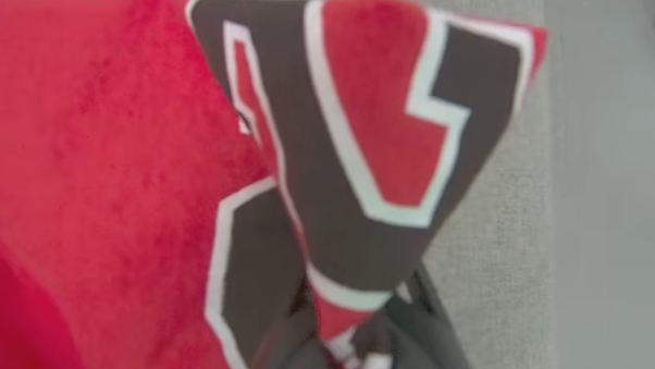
**Question:** The point at [469, 269] — depth? Use a full sentence.
**Answer:** The camera is separated from the point at [469, 269] by 20.1 centimeters.

**Question:** Where along the depth axis is the point at [629, 342], counting from the camera? Use a full sentence.
**Answer:** Measured from the camera, the point at [629, 342] is 67.5 centimeters away.

**Question:** Looking at this photo, what's the depth of the point at [506, 309]? Use a full sentence.
**Answer:** The distance between the camera and the point at [506, 309] comes out to 20.2 centimeters.

**Question:** Check whether the distance from the camera to the point at [643, 259] exceeds 48 centimeters. (Y/N)
**Answer:** Y

